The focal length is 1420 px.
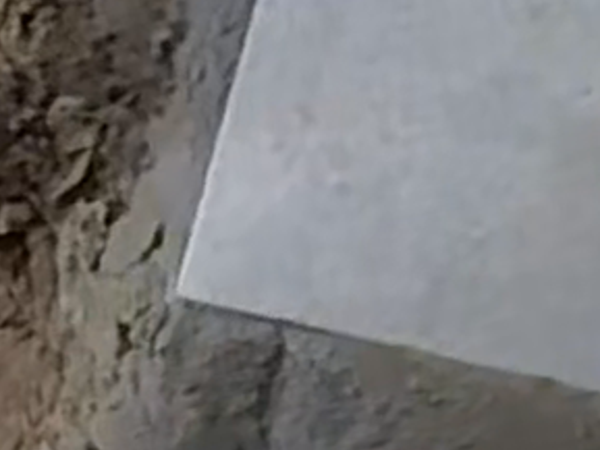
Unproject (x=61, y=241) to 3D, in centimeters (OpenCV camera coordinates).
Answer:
(-13.7, 1.0, 83.8)

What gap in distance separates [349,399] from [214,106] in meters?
0.180

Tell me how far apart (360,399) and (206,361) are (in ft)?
0.272

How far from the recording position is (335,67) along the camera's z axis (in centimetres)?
77.2

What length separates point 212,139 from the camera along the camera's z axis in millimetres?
783

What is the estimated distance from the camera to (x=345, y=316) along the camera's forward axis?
738mm

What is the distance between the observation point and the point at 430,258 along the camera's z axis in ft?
2.424

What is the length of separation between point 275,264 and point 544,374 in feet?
0.502

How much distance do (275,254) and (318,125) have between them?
7.4 centimetres

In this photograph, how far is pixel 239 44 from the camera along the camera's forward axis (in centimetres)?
78.8

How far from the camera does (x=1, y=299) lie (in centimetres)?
83.9

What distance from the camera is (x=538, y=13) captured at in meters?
0.766

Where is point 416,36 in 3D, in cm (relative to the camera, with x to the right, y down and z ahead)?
(6.4, -10.3, 77.0)

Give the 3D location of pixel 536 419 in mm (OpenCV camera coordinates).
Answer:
(122, 100, 718)

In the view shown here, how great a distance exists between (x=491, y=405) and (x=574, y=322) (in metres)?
0.061

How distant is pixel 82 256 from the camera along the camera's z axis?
2.738 feet

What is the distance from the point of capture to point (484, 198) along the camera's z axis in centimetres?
74.0

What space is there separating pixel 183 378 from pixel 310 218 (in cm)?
10.7
